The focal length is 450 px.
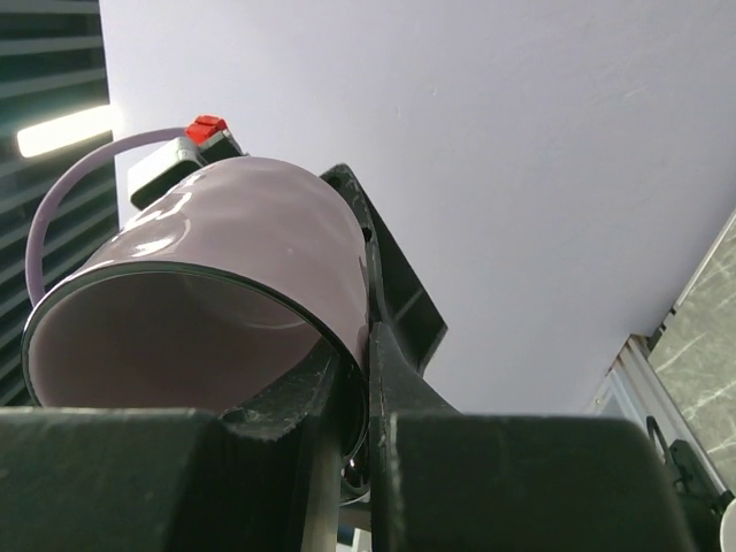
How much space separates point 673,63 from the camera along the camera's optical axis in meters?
0.541

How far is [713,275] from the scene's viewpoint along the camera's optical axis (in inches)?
23.12

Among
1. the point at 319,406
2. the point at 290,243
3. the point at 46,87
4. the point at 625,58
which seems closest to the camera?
the point at 319,406

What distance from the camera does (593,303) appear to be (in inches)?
28.10

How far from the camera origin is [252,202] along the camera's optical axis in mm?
130

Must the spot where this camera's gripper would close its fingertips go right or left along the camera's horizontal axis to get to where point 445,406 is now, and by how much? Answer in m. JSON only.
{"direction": "right", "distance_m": 0.017}

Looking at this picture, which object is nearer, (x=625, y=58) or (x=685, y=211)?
(x=625, y=58)

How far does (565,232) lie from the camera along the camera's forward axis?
0.661 m

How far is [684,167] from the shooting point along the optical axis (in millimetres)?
597

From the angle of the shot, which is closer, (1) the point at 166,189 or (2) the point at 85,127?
(1) the point at 166,189

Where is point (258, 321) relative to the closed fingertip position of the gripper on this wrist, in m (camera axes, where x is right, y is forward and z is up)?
(-0.042, 0.030, 0.000)

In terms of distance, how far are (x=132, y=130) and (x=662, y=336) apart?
83.0cm

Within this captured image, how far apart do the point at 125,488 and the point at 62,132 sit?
266.5cm

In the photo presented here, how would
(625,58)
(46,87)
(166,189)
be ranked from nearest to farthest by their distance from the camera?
(166,189), (625,58), (46,87)

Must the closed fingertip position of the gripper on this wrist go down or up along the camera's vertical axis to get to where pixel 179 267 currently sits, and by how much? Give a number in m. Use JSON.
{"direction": "up", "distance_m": 0.020}

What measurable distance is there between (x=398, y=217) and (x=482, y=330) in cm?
24.6

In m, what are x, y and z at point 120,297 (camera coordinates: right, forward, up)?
(-0.079, 0.139, -0.007)

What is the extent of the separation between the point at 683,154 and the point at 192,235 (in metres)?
0.673

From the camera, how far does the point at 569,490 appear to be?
3.0 cm

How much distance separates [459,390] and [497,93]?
513 millimetres

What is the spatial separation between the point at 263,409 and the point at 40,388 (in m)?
0.081

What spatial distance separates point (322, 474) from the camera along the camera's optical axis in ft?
0.229

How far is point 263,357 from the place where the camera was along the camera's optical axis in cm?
17.4

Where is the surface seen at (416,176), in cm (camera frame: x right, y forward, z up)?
(5.7, 64.1, 13.8)

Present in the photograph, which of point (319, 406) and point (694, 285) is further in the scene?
point (694, 285)

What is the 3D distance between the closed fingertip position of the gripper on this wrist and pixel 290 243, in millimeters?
42

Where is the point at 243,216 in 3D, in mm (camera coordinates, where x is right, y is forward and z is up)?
(-36, 122, 15)
